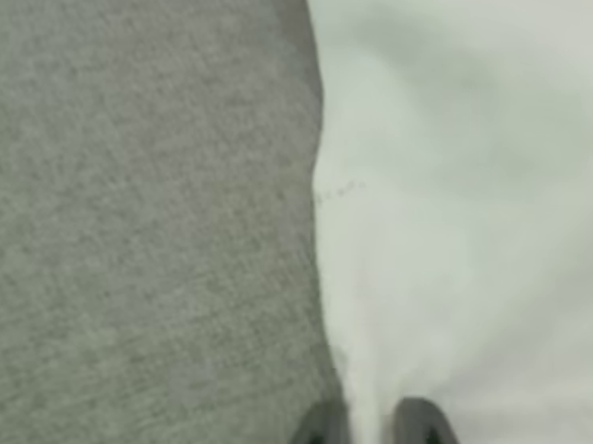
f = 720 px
- Depth-wise, the spot at pixel [18, 428] or the spot at pixel [77, 192]: which comes first?
- The spot at pixel [18, 428].
- What distance is the spot at pixel [405, 438] from the camera at? Roughly is fine.
- 81 millimetres.
- What's the camera's distance to the spot at pixel [526, 398]? Roughly is fine.
- 90 millimetres.
- Which sits closer to the camera, the spot at pixel [592, 290] or the spot at pixel [423, 146], in this frame?
- The spot at pixel [592, 290].
- Say the depth of the spot at pixel [376, 96]. Roughly is fine.
- 121 millimetres.
- Can you estimate how far the spot at pixel [423, 146] is from the spot at pixel [18, 428]? Roughly is fine.
- 72 millimetres.
